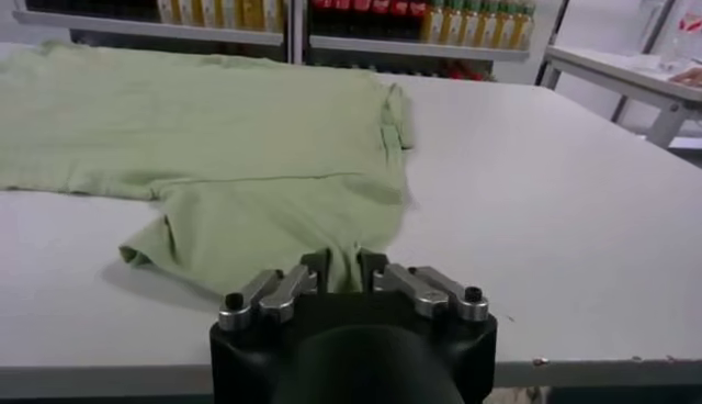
Guess how far the spot at (128, 17) is from the lens. Give it in millimeters. Number only.
1254
How far is the spot at (442, 176) from where the picture was taken? Give it in millimeters. Number only.
365
Where along the depth axis is the spot at (534, 156), counting from the camera? Give it in millimeters. Number only.
424
what depth is the spot at (218, 115) at
Give it in millimeters. Number only.
421
Straight-line distance, the spot at (383, 172) to the spot at (566, 210)? Give it in millimeters. Number only.
170
At what distance from the camera does the spot at (383, 172) appear? Give it in millimeters. Number only.
352
Roughly how far is the spot at (128, 17) from the spot at (248, 22) in the actual scene? Give it in millimeters. Number only.
404
